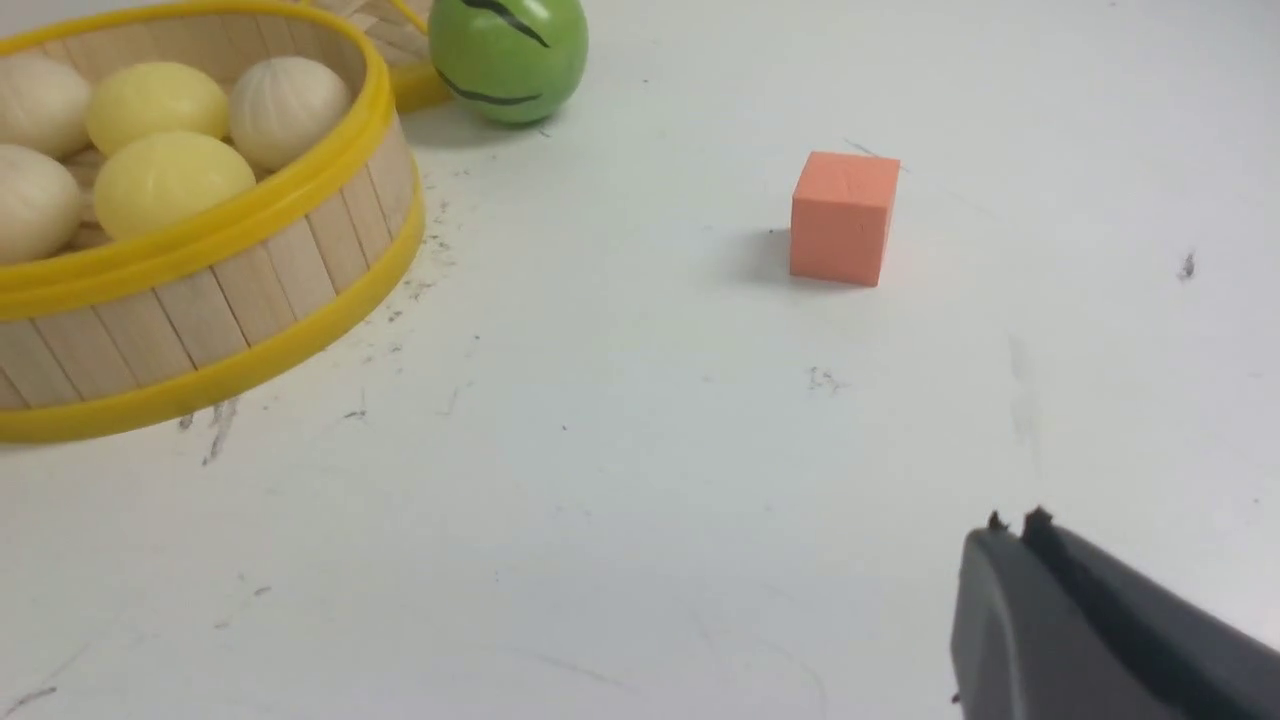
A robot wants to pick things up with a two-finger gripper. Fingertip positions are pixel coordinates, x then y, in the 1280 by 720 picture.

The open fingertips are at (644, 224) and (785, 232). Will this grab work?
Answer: No

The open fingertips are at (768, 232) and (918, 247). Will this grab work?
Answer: Yes

